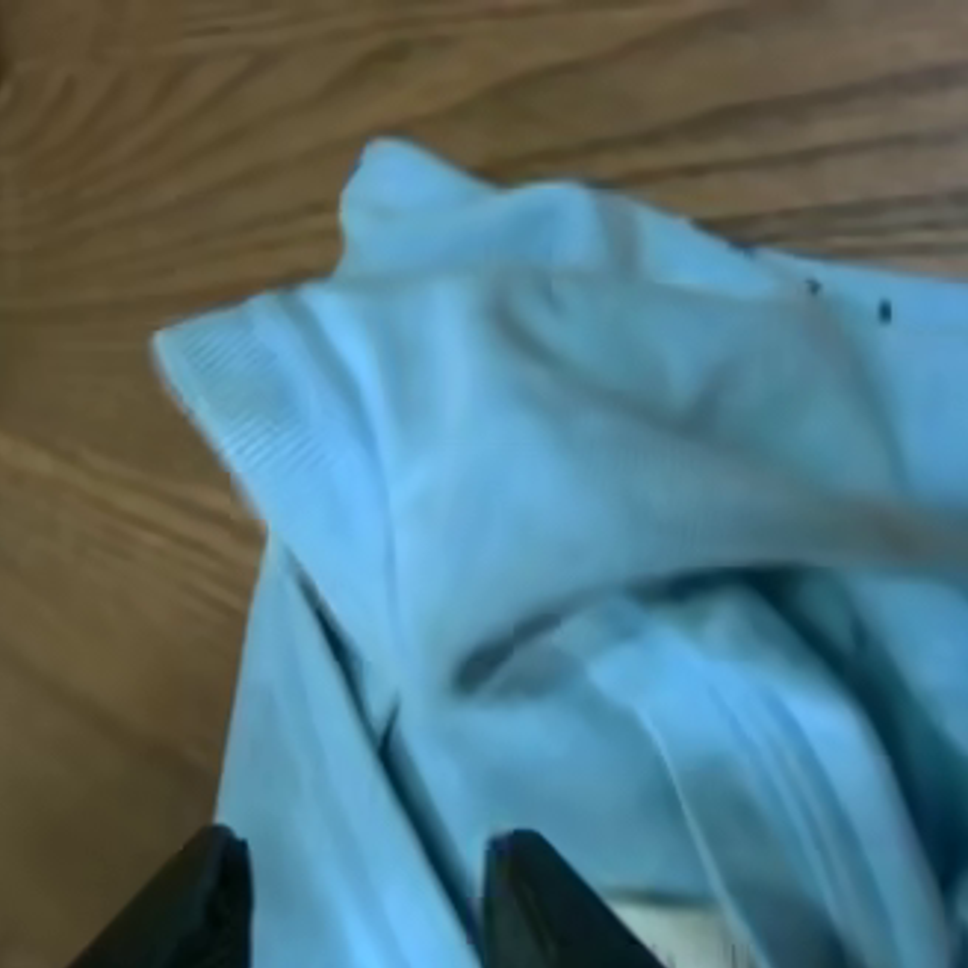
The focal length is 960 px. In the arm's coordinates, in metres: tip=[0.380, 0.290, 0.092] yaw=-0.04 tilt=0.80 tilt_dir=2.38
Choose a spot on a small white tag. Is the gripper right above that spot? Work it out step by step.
Small white tag: pixel (689, 939)
Where the gripper would land: (628, 778)
Error right in the picture ~ 0.011 m
Error up in the picture ~ -0.021 m
Picture right, in the arm's axes = (cos(yaw), sin(yaw)) = (cos(-0.04), sin(-0.04)) = (0.999, -0.040)
Picture up, in the arm's axes = (-sin(yaw), cos(yaw)) = (0.040, 0.999)
Move = error right * picture right + error up * picture up = 0.011 * (0.999, -0.040) + (-0.021) * (0.040, 0.999) = (0.010, -0.021) m
Goal = tip + move = (0.380, 0.290) + (0.010, -0.021) = (0.390, 0.269) m
Distance to move = sqrt(0.010**2 + (-0.021)**2) = 0.023 m
Lined up (within 0.02 m)? 0.023 >= 0.02, so no
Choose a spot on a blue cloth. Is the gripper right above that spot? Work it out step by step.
Blue cloth: pixel (789, 591)
Where the gripper would land: (628, 778)
Error right in the picture ~ 0.021 m
Error up in the picture ~ 0.029 m
Picture right, in the arm's axes = (cos(yaw), sin(yaw)) = (cos(-0.04), sin(-0.04)) = (0.999, -0.040)
Picture up, in the arm's axes = (-sin(yaw), cos(yaw)) = (0.040, 0.999)
Move = error right * picture right + error up * picture up = 0.021 * (0.999, -0.040) + 0.029 * (0.040, 0.999) = (0.022, 0.028) m
Goal = tip + move = (0.380, 0.290) + (0.022, 0.028) = (0.402, 0.318) m
Distance to move = sqrt(0.022**2 + 0.028**2) = 0.036 m
Lined up (within 0.02 m)? 0.036 >= 0.02, so no
